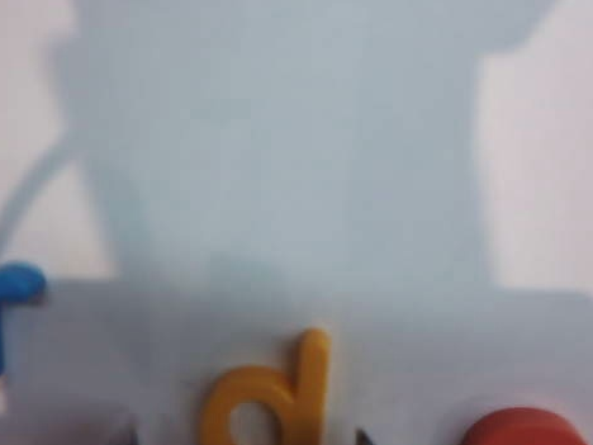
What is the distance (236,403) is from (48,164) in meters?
0.054

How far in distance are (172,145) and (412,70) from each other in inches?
1.69

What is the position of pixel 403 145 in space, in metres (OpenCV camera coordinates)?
(0.018, -0.013, 0.099)

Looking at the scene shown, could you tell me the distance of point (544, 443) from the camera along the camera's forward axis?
4.09 inches

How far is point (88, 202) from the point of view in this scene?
10.3 cm

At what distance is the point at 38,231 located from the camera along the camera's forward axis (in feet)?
0.342

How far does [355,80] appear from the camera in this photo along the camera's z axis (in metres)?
0.097

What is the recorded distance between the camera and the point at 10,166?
4.03 inches

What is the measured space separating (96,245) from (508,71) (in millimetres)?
78

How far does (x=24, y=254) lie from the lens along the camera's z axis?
10.5 cm

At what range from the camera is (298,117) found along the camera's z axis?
0.099 metres

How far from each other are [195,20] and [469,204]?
5.6cm

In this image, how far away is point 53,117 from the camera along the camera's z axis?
100 millimetres

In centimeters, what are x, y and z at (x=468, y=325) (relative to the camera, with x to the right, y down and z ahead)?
(3.1, 1.9, 10.5)

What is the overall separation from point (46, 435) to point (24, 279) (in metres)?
0.033

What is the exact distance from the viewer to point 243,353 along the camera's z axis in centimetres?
10.7

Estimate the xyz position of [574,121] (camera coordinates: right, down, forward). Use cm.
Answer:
(4.7, -1.7, 9.7)

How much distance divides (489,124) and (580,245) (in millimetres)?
27
